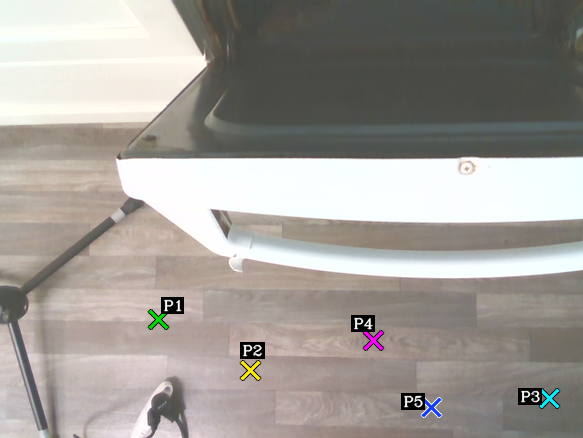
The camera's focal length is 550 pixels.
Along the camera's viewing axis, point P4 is 43.2 inches out.
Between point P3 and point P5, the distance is 9.0 inches.
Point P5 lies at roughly 42.7 inches from the camera.
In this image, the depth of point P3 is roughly 42.5 inches.
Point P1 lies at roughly 43.6 inches from the camera.
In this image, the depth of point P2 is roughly 43.1 inches.
